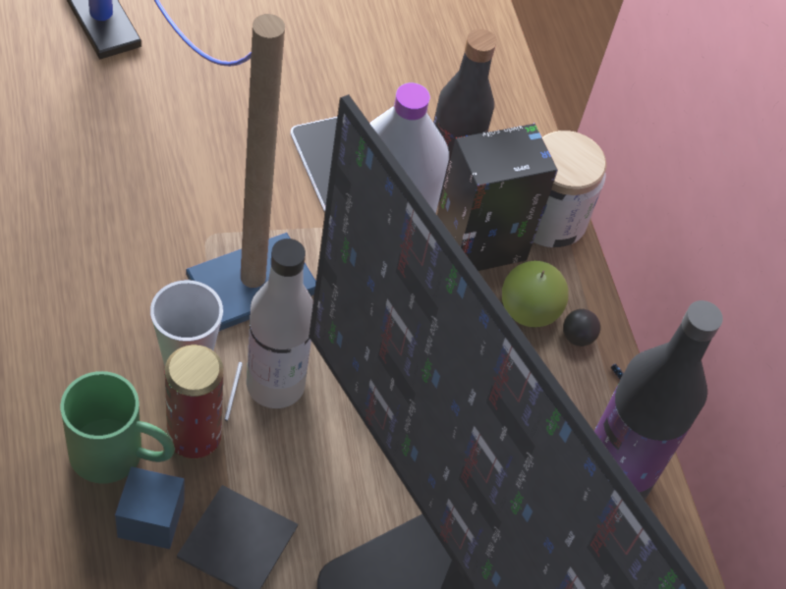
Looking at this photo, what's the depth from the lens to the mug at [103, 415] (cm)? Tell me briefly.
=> 137 cm or so.
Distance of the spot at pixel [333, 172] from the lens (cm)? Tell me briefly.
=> Depth: 109 cm.
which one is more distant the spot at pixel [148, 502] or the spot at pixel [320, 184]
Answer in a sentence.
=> The spot at pixel [320, 184] is farther.
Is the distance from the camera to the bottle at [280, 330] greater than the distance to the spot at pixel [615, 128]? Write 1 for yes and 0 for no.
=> 0
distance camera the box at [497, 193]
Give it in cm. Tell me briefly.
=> Close to 141 cm.
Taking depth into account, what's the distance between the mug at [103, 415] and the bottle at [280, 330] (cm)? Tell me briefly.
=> Just about 21 cm.
